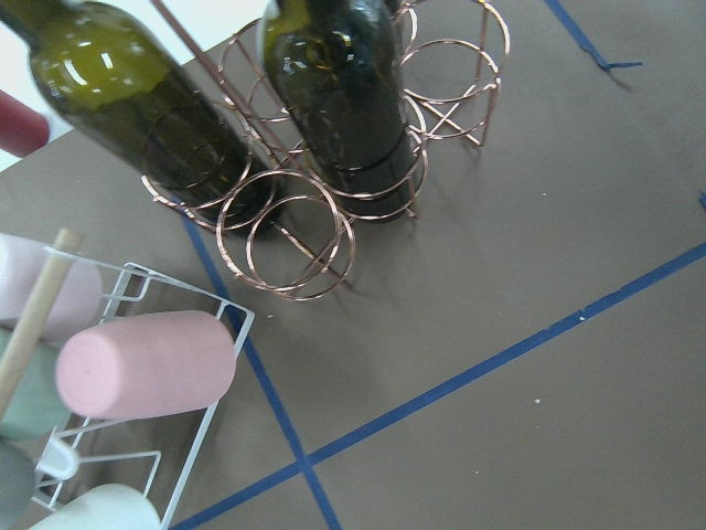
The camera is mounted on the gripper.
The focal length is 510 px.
The range from the camera to the point at (649, 224) is 43.2 cm.
Ranking the point at (87, 402) and the point at (614, 21) by depth, the farther comes out as the point at (614, 21).
Looking through the camera, the point at (496, 479) is about 41.4 cm away.
Of the point at (61, 40) and the point at (511, 507), the more distant from the viewpoint is the point at (511, 507).
Measured from the camera, the point at (107, 20) is 26.7 cm away.
From the point at (61, 40) to the point at (87, 402) it is 20.5 cm.
